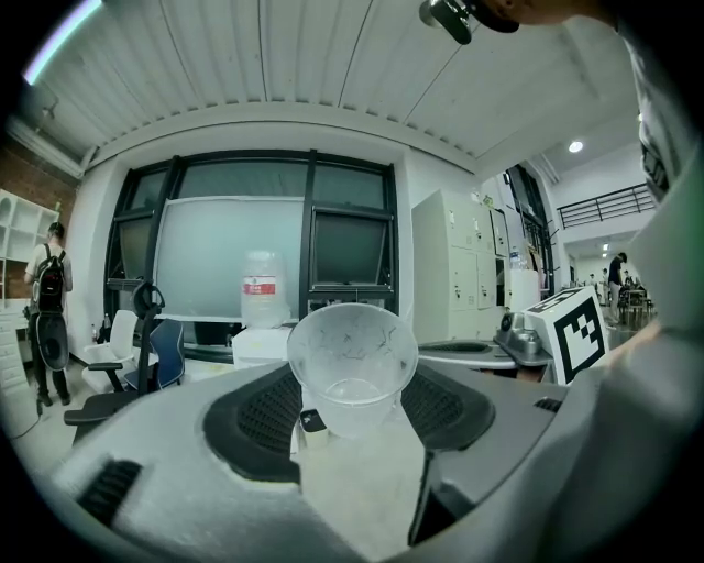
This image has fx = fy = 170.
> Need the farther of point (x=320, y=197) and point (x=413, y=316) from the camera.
Point (x=320, y=197).
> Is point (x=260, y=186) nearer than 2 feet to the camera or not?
No.
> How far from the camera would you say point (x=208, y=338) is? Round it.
5 feet.
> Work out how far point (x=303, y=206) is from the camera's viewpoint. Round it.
5 feet.
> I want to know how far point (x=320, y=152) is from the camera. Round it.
5 feet.
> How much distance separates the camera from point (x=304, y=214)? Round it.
5 feet.
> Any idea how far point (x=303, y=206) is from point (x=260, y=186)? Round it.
2 feet.
